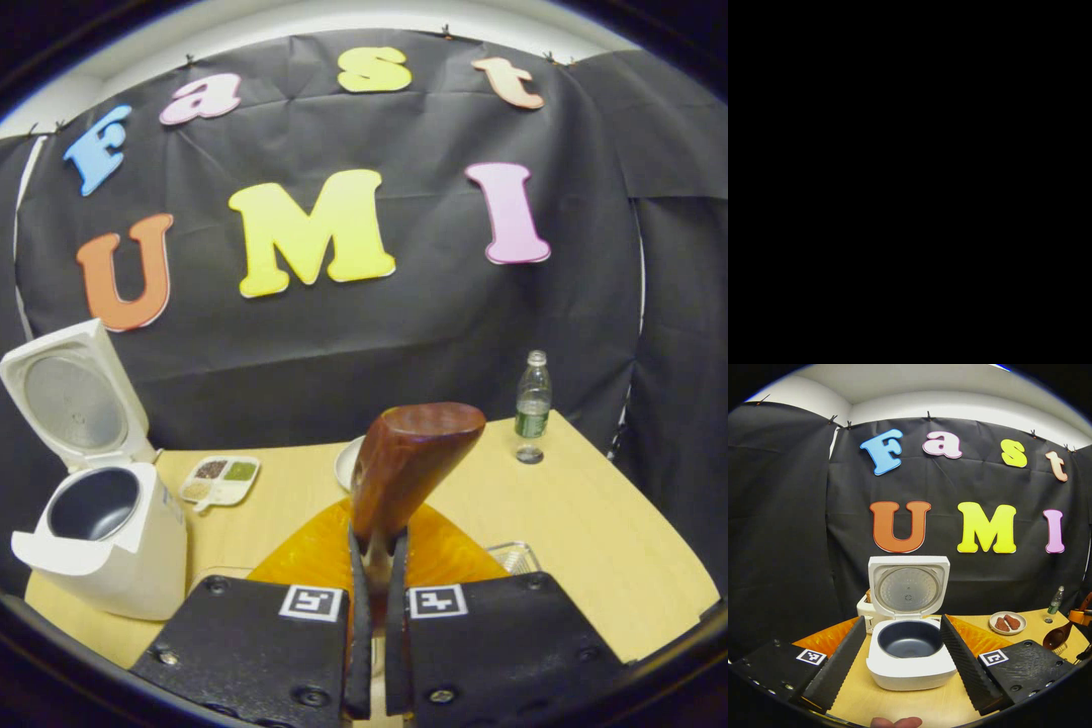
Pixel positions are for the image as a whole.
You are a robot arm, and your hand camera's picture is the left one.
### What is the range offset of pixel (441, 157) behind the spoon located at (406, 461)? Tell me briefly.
With the spoon located at (406, 461) set to zero depth, pixel (441, 157) sits at 22.4 in.

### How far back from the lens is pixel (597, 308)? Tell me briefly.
Pixel (597, 308) sits 29.3 in from the camera.

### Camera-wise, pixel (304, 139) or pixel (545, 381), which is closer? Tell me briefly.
Between pixel (304, 139) and pixel (545, 381), the lens is nearest to pixel (545, 381).

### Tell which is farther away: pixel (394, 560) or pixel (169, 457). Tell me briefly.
Ranking pixel (394, 560) and pixel (169, 457) by depth, the farther comes out as pixel (169, 457).

